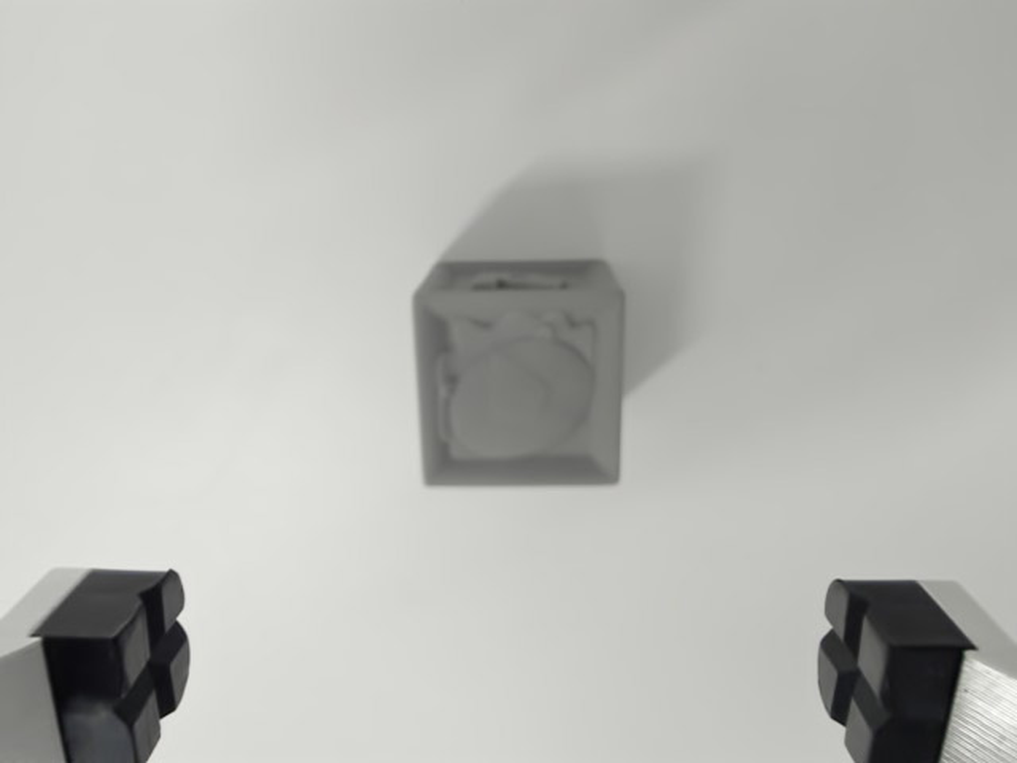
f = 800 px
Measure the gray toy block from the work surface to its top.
I'd say 5.2 cm.
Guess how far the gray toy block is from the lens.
21.1 cm or so.
